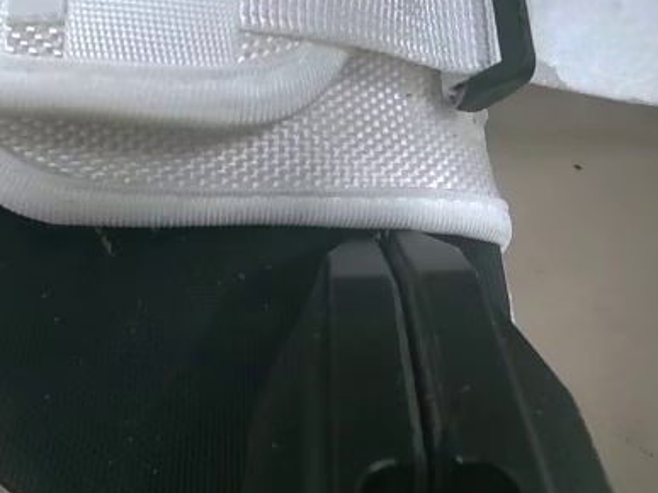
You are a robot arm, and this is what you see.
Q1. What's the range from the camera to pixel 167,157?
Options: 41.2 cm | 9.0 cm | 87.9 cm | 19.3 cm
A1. 9.0 cm

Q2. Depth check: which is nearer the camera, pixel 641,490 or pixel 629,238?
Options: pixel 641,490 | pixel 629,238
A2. pixel 641,490

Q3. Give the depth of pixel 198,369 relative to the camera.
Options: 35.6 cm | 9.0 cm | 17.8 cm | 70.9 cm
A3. 9.0 cm

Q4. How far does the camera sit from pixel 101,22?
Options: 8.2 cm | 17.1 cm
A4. 8.2 cm

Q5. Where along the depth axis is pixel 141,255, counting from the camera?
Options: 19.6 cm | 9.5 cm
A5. 9.5 cm

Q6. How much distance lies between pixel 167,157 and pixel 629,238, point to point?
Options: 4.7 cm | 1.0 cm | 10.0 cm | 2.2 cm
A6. 10.0 cm

